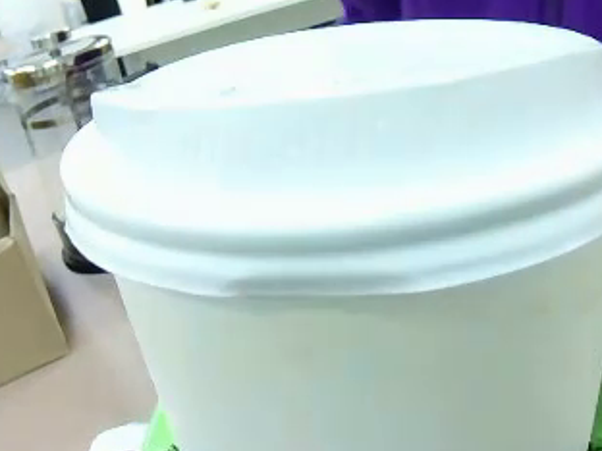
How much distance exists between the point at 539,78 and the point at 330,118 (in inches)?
0.85

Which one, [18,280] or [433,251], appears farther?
[18,280]

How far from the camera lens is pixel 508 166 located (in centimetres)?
6.6

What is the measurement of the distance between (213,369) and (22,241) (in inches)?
14.95

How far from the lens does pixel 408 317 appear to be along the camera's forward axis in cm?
6.9

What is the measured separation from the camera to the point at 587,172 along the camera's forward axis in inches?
2.62

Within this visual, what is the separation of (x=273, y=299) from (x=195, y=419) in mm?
28

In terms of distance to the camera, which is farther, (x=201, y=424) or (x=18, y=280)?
(x=18, y=280)

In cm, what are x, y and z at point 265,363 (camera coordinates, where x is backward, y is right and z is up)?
(-7.4, -0.4, -1.5)

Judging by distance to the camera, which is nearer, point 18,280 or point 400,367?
point 400,367

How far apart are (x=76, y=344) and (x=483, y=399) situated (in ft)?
1.355

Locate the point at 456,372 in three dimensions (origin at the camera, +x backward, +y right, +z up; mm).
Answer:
(-73, 17, -16)

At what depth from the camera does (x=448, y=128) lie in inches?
2.53

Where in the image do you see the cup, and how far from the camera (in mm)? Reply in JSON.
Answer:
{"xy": [375, 280], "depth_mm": 65}

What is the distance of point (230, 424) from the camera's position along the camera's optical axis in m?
0.083

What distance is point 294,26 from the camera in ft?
5.544

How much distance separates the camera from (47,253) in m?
0.581

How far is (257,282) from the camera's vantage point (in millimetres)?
67
